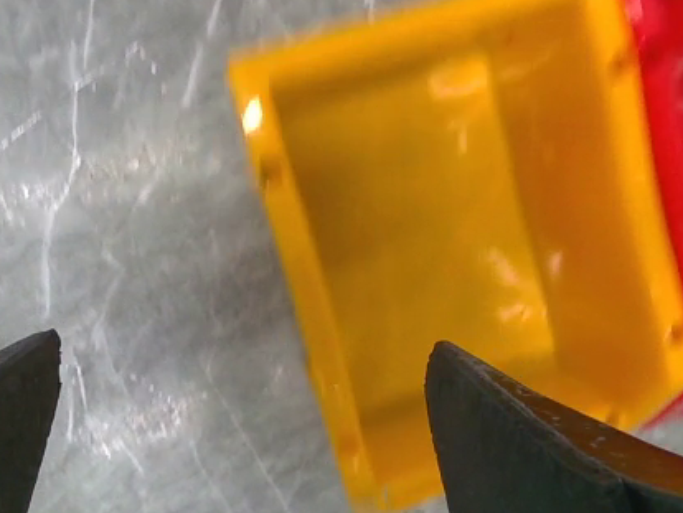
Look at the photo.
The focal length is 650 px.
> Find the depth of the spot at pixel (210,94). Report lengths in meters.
0.259
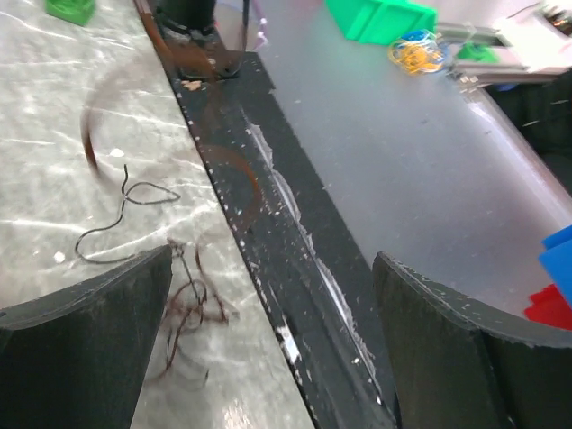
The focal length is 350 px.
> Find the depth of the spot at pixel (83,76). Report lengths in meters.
0.345
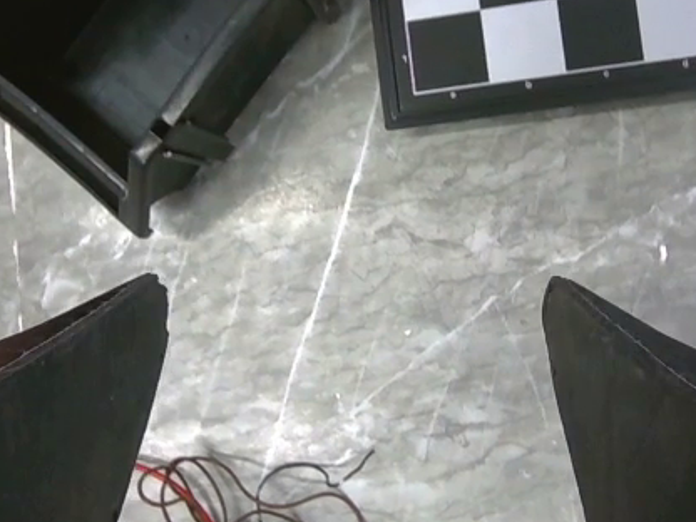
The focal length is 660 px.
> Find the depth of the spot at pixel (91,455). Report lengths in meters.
0.116
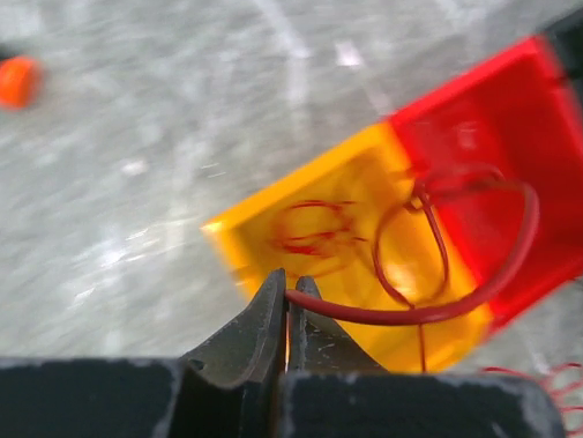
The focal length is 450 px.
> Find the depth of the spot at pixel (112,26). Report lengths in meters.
0.320
